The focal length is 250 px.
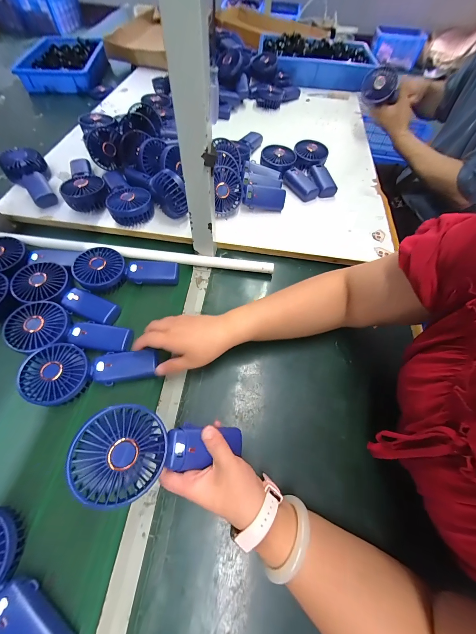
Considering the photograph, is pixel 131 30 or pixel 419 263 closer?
pixel 419 263

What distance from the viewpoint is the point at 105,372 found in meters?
0.377

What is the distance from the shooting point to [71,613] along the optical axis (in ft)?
0.888

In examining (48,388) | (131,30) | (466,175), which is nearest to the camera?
(48,388)

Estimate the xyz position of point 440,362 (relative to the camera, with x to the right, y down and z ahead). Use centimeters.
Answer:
(19.8, 4.5, 24.7)

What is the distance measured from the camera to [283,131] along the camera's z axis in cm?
81.9

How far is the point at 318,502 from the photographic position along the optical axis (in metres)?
0.316

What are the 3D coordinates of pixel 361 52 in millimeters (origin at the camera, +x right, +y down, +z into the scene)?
(460, -989, 942)

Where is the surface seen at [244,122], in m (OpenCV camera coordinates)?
(0.020, -0.618, 0.800)

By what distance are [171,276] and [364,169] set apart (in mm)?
605

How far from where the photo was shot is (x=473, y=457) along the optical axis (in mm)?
200

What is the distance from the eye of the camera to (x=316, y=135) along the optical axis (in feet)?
2.680

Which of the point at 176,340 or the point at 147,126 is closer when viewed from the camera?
the point at 176,340

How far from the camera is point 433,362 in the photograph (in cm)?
25.3

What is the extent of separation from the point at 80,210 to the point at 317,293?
0.494m

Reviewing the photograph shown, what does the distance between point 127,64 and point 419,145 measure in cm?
105.9

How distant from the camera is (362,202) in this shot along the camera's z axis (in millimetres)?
596

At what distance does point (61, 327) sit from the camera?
394mm

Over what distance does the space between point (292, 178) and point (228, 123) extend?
366 millimetres

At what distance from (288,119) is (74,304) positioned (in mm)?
844

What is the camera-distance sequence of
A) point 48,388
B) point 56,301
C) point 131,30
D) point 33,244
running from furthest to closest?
point 131,30 → point 33,244 → point 56,301 → point 48,388

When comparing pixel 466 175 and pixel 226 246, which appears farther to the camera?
pixel 466 175

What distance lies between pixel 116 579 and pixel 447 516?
1.119 feet
